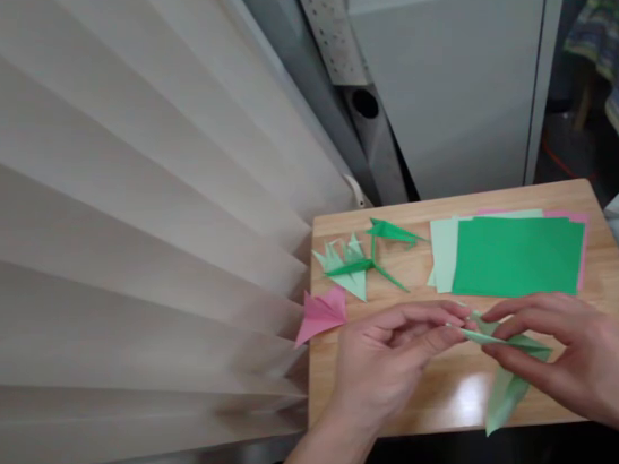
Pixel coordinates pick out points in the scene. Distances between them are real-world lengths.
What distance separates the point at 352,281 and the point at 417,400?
21.7cm

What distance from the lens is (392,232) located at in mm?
478

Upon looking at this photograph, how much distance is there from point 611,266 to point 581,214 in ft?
0.34

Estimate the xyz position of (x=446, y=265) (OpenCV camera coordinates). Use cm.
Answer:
(16.6, 4.8, 44.0)

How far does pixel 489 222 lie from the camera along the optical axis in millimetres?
458

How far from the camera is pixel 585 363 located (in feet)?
0.51

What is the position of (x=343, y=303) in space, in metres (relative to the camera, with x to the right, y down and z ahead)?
(0.036, 0.117, 0.464)

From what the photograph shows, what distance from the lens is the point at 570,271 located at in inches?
14.11

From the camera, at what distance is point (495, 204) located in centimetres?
47.6

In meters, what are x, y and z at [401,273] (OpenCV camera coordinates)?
(0.111, 0.065, 0.461)

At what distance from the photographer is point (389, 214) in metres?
0.54

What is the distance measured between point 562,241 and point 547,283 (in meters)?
0.08

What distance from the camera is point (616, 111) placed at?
0.64 m

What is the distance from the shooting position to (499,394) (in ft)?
0.65

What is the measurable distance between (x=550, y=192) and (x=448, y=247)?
0.574 ft

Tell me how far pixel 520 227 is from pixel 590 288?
0.14m

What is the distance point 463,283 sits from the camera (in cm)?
41.0
